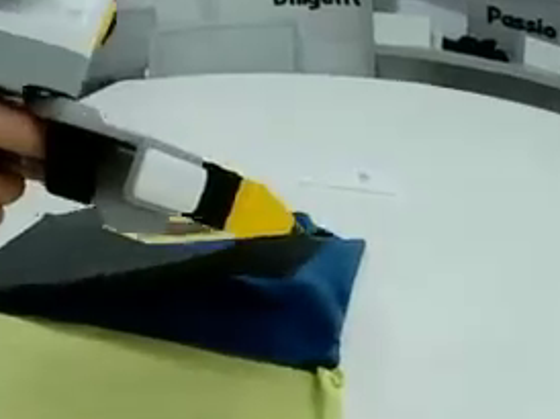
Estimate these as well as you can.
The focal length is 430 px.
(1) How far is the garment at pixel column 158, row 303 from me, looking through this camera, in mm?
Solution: Close to 299 mm.
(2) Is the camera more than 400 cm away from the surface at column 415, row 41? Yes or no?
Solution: No.
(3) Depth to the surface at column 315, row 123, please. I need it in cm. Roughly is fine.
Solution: 68 cm.
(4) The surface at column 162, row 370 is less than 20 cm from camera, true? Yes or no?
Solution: No.
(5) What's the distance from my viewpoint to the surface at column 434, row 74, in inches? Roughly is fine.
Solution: Approximately 91 in.
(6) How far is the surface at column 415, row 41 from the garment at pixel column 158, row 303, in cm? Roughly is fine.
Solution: They're about 196 cm apart.
